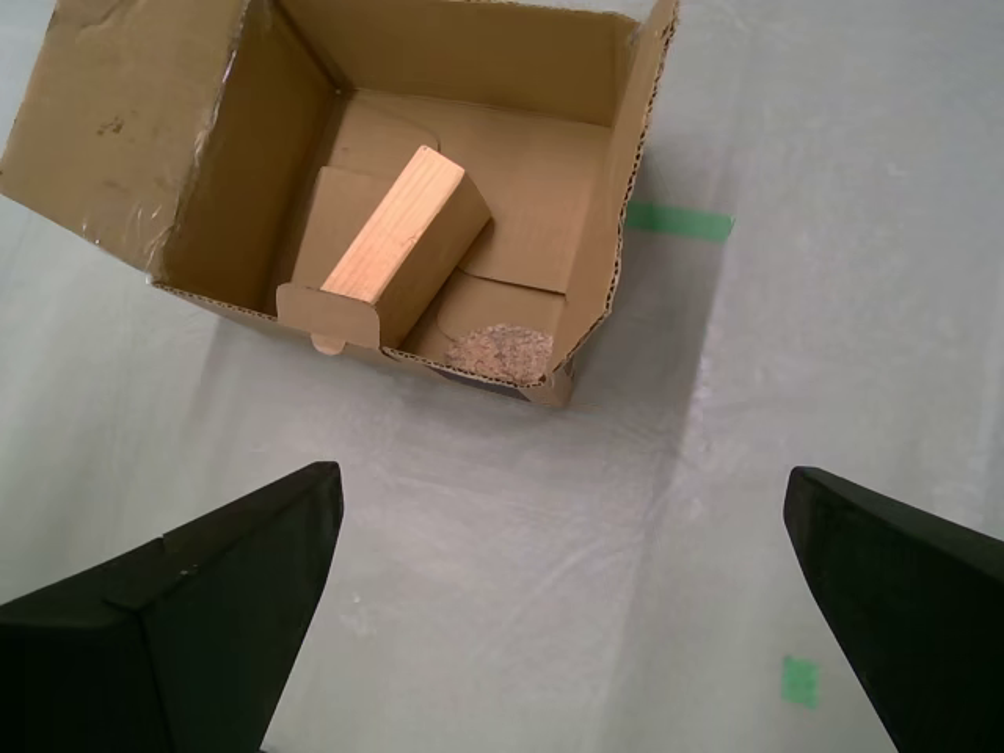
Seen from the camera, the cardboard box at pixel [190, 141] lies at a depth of 14 inches.
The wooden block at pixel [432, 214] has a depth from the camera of 14 inches.
